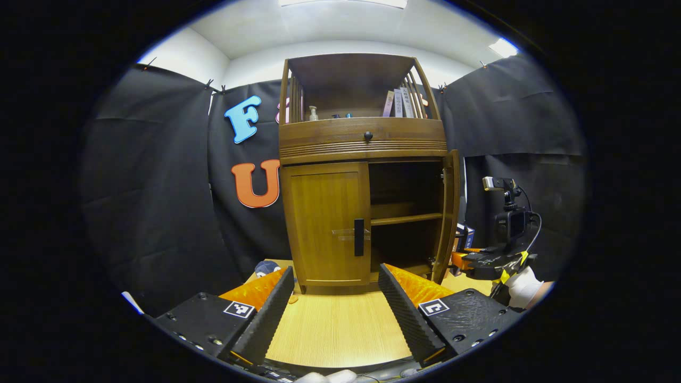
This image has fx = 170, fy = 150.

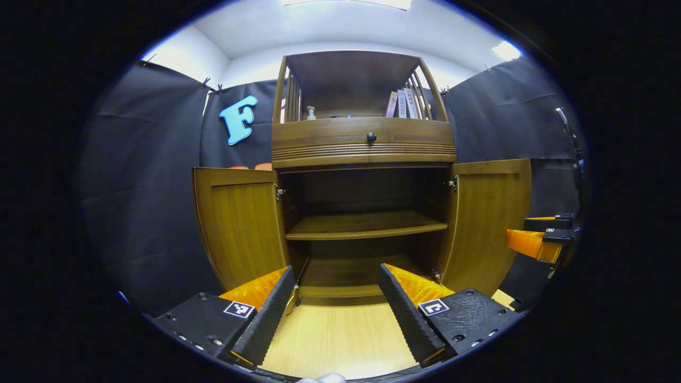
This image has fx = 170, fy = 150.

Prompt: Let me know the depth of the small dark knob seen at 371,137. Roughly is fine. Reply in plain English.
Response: In camera coordinates, the small dark knob seen at 371,137 has a depth of 16 inches.

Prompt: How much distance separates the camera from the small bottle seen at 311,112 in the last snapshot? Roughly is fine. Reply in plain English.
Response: Looking through the camera, the small bottle seen at 311,112 in the last snapshot is about 27 inches away.

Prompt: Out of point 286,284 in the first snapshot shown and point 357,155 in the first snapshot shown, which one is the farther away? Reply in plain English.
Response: From the camera's viewpoint, the farther of point 286,284 in the first snapshot shown and point 357,155 in the first snapshot shown is point 357,155 in the first snapshot shown.

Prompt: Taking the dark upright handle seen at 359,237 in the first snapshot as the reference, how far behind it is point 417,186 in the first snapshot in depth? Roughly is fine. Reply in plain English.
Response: From the viewpoint, point 417,186 in the first snapshot is farther than the dark upright handle seen at 359,237 in the first snapshot by approximately 10 inches.

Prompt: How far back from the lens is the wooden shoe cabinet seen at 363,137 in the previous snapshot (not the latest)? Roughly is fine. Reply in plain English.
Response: The distance between the lens and the wooden shoe cabinet seen at 363,137 in the previous snapshot (not the latest) is 18 inches.

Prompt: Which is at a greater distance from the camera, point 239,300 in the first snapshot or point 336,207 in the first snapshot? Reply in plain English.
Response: Between point 239,300 in the first snapshot and point 336,207 in the first snapshot, the more distant from the lens is point 336,207 in the first snapshot.

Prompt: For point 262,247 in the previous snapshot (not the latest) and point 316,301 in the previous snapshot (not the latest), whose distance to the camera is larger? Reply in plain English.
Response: Of point 262,247 in the previous snapshot (not the latest) and point 316,301 in the previous snapshot (not the latest), the one sitting further away is point 262,247 in the previous snapshot (not the latest).

